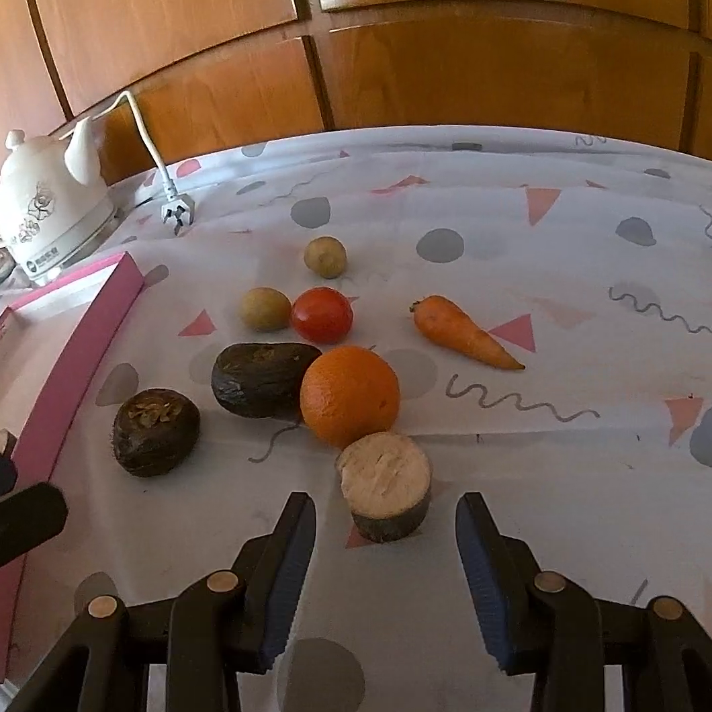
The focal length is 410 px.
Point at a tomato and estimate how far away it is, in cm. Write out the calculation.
Position in the image: (320, 316)
Edge pixels: (292, 307), (352, 322)
Apparent span = √((352 − 292)² + (322 − 307)²) = 62 px
Actual span ≈ 3.1 cm
Distance = focal length × actual span ÷ apparent span = 410 × 3.1 ÷ 62 = 20.5 cm
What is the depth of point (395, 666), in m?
0.11
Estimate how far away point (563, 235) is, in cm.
24.0
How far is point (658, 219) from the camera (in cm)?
22.5
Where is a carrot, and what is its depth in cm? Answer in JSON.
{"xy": [436, 316], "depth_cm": 19.2}
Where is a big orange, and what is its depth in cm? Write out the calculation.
Position in the image: (350, 394)
Edge pixels: (301, 413), (395, 375)
Apparent span = √((395 − 301)² + (413 − 375)²) = 101 px
Actual span ≈ 3.8 cm
Distance = focal length × actual span ÷ apparent span = 410 × 3.8 ÷ 101 = 15.4 cm
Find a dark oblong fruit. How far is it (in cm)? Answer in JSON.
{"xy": [257, 379], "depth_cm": 16.6}
